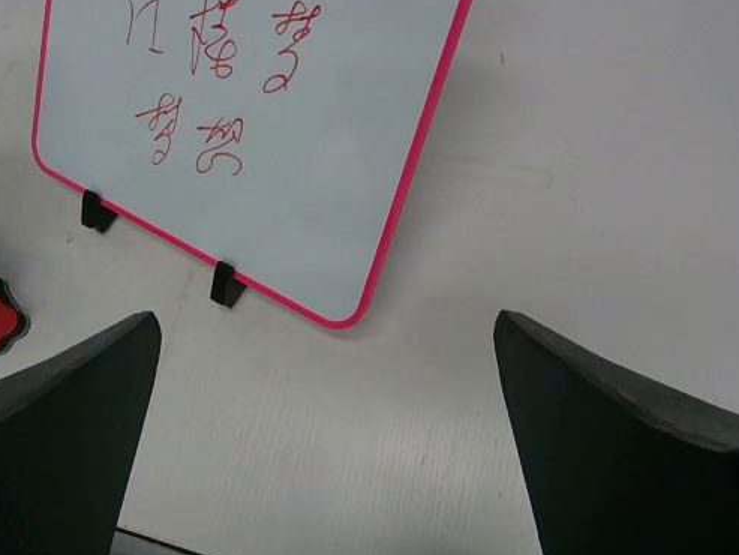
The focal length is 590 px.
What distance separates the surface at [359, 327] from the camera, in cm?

approximately 41.9 centimeters

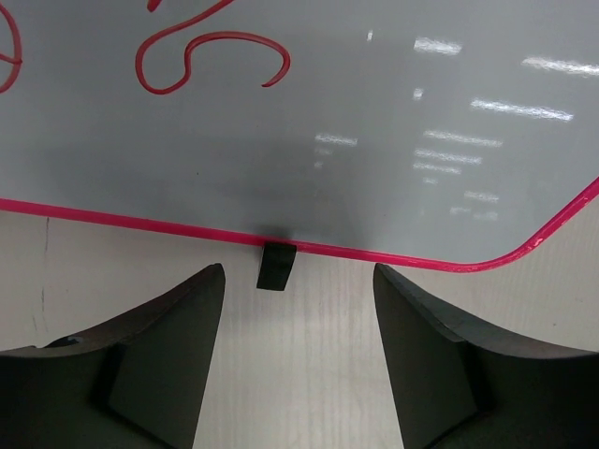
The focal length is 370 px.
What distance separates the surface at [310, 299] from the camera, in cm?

approximately 20.1 centimeters

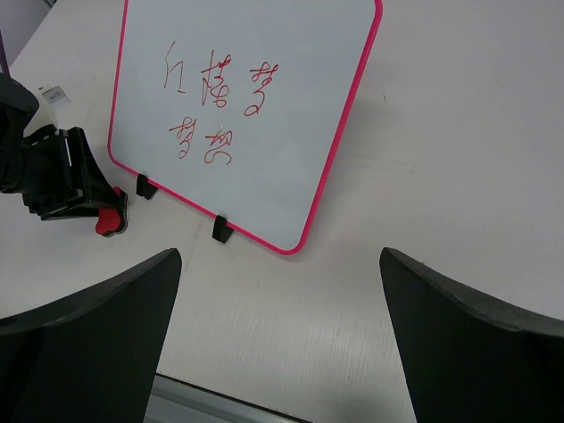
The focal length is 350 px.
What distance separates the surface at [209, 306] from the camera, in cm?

approximately 42.0 centimeters

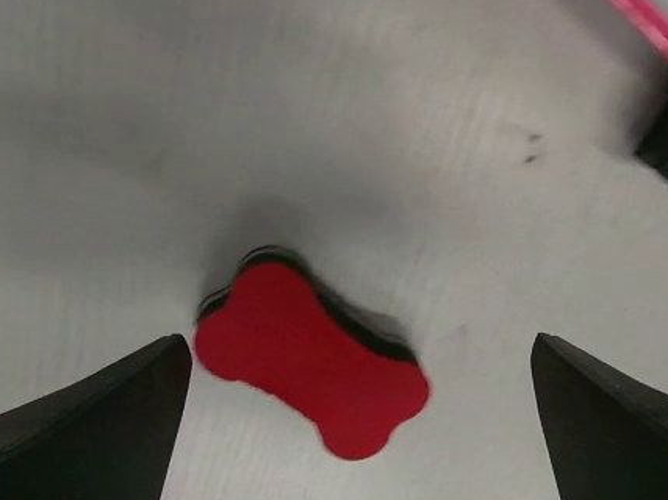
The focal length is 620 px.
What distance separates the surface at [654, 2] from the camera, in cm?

approximately 14.7 centimeters

